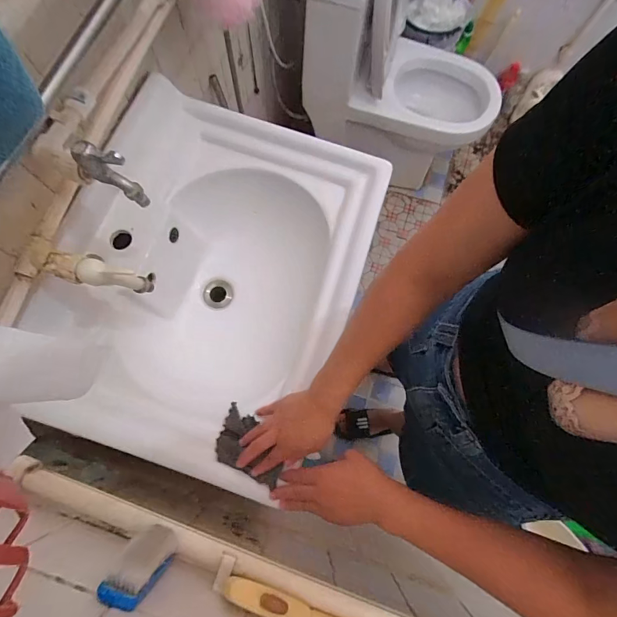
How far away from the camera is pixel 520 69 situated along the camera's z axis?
158.8 cm

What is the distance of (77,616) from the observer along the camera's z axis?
0.279 metres

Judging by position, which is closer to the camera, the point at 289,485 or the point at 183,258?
the point at 289,485

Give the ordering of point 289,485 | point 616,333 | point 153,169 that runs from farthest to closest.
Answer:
point 153,169
point 289,485
point 616,333

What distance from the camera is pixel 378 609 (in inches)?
14.57

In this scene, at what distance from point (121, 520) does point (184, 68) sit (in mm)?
863

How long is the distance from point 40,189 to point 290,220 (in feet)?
1.317

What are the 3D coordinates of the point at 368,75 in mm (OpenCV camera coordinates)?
(242, -935, 1443)

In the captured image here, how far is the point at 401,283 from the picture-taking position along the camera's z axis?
0.350 metres

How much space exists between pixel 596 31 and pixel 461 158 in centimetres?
60.6

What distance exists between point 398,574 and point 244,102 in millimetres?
1327

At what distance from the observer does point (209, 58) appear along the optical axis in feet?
2.555

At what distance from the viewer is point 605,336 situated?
0.678 ft

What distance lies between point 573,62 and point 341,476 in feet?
6.066

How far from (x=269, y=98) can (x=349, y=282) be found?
2.985ft

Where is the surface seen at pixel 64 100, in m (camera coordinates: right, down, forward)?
(-0.329, -0.281, 0.485)

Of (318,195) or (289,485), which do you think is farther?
(318,195)

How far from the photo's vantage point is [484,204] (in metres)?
0.279

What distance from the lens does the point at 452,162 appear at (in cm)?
165.2

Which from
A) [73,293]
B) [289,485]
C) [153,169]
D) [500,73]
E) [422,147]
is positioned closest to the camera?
[289,485]

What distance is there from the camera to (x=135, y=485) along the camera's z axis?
60.4 centimetres

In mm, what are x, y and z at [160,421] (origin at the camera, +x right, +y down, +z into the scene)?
(-222, 169, 538)

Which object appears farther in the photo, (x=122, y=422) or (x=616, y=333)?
(x=122, y=422)
